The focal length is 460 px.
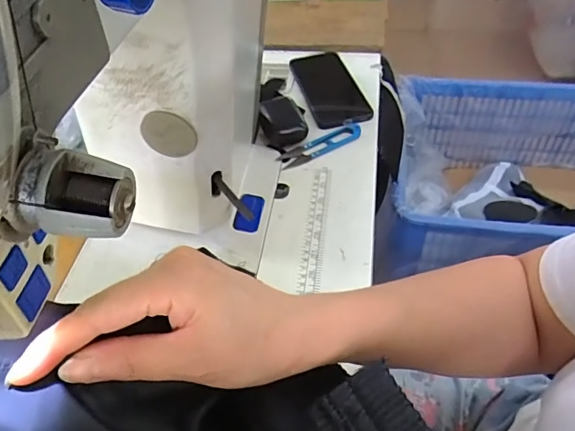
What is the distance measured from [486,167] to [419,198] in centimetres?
24.0

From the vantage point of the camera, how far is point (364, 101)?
650 millimetres

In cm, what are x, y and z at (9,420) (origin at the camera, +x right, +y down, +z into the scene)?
(-12.0, 8.8, 19.8)

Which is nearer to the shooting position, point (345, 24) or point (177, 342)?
point (177, 342)

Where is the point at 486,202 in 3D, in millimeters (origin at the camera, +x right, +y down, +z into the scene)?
(432, -28, 1007)

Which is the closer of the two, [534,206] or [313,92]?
[313,92]

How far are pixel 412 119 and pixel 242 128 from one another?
0.566 metres

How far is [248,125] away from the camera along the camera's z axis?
2.206ft

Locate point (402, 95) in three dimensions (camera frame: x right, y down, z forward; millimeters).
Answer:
(267, -278, 1074)

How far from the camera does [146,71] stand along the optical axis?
0.337 metres

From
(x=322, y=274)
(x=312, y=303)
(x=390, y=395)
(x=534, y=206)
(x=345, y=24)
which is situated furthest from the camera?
(x=534, y=206)

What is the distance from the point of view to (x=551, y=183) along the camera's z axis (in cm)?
115.7

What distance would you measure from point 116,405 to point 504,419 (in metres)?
0.446

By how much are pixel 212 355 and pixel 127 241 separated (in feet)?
0.938

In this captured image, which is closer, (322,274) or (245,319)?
(245,319)

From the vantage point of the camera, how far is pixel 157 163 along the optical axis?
1.350 feet

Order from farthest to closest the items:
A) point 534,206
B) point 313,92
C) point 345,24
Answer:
point 534,206, point 345,24, point 313,92

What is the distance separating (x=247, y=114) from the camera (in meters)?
0.665

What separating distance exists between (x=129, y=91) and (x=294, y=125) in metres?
0.272

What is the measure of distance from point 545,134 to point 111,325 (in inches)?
44.78

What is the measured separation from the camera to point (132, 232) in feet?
1.578

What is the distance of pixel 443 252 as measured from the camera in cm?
80.4

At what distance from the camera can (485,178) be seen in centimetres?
110.6
